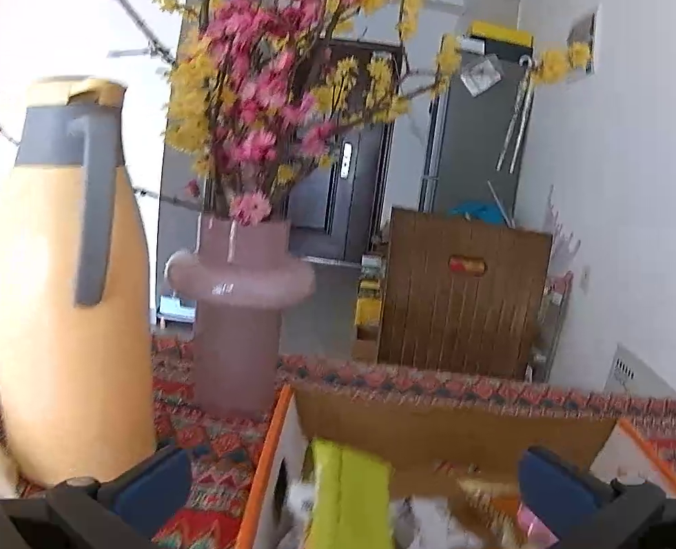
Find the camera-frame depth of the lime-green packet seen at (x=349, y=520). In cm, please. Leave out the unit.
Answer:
23.4
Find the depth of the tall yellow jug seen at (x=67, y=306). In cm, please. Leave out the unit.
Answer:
31.5
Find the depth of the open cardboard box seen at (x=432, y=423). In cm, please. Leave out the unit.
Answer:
44.2
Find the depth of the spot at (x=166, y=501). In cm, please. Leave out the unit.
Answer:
11.1
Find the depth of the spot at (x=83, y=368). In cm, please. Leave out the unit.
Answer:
33.1
